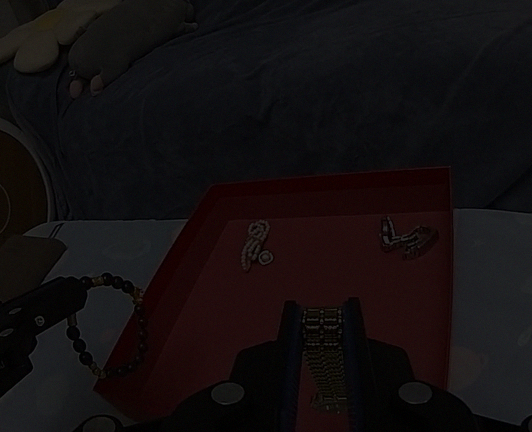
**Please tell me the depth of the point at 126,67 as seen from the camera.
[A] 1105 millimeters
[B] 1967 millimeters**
[A]

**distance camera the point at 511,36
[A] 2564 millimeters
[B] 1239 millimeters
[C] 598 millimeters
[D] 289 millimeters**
[C]

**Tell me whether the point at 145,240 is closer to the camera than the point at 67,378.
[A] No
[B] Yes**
[A]

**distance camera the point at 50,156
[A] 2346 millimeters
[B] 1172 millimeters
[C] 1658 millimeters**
[B]

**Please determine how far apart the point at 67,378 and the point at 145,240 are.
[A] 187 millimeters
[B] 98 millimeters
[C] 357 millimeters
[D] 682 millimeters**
[A]

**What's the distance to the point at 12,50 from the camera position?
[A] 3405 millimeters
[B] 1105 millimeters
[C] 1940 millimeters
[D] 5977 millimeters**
[B]

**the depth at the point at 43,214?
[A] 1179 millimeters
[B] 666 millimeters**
[A]

